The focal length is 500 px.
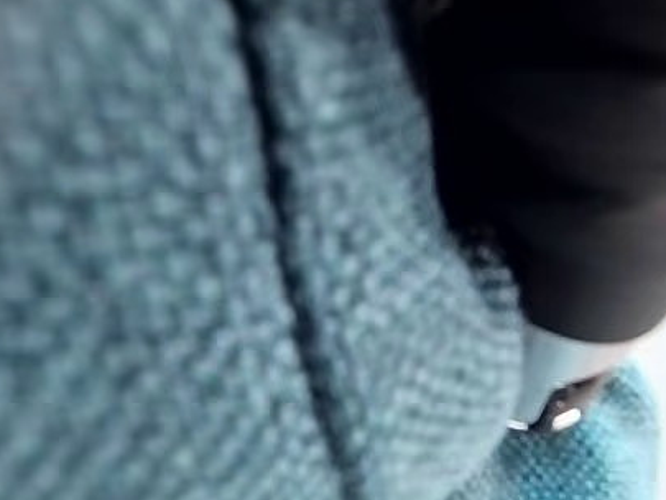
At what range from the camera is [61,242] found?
0.146 ft

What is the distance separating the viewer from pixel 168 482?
49 millimetres

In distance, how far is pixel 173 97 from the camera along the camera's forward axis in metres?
0.046

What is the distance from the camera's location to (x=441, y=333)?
61 mm

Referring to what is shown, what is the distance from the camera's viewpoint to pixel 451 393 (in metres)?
0.063

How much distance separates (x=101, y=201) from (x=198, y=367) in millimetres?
17

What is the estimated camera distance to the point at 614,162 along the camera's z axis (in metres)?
0.048

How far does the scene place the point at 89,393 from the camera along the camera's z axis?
46 mm

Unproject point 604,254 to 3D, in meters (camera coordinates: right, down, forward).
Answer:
(0.032, 0.000, 0.055)

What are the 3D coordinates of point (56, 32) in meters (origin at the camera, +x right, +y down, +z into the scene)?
(-0.021, -0.017, 0.043)

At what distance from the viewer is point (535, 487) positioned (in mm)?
82

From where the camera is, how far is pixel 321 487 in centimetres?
5.9

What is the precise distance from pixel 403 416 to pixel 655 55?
46 mm

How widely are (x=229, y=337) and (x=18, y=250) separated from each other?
0.018m

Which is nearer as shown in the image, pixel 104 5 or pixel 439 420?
pixel 104 5

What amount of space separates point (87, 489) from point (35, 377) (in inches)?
0.45

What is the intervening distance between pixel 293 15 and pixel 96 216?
0.082 ft

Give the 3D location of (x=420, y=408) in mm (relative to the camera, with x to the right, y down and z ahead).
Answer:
(11, 20, 61)
